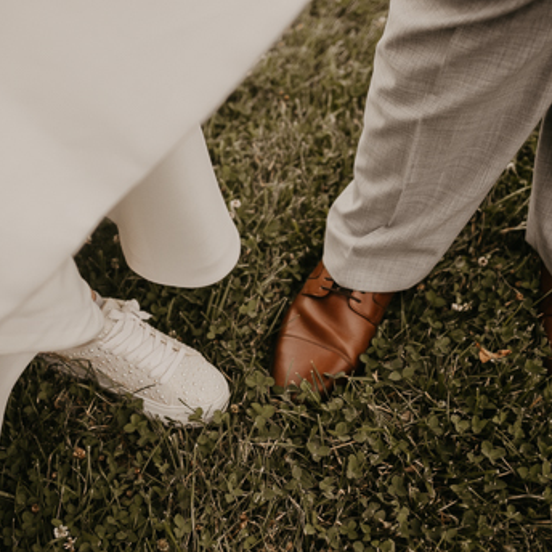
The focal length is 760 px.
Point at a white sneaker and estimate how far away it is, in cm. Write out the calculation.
Location: (146, 366)
Opposite edges: (48, 352), (225, 405)
Span in the image = sqrt((225 - 48)**2 + (405 - 352)**2) = 185 px
True span ~ 20.5 cm
Distance from the camera = focal length * true span / span in the image = 760 * 20.5 / 185 = 84.2 cm
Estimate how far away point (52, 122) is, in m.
0.472
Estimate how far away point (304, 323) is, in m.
0.901
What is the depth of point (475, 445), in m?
0.820
